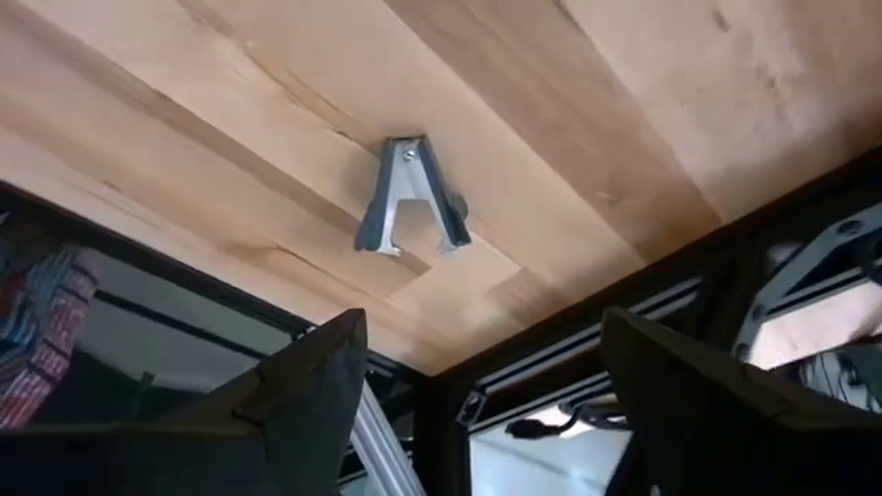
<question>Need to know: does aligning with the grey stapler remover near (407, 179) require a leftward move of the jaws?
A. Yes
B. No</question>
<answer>A.</answer>
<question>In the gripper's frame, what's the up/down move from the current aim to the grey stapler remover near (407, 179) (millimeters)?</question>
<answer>13 millimeters up</answer>
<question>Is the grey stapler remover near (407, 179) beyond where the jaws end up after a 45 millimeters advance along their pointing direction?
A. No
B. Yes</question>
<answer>B.</answer>
